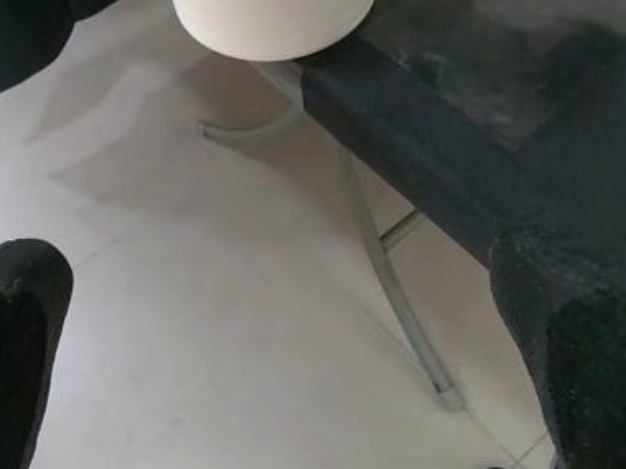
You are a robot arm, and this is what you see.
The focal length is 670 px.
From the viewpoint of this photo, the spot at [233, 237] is 91.8 cm away.
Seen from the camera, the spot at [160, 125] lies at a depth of 102.5 cm.
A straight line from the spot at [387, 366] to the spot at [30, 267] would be 78.3 cm long.
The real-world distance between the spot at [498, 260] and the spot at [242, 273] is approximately 80.4 cm.
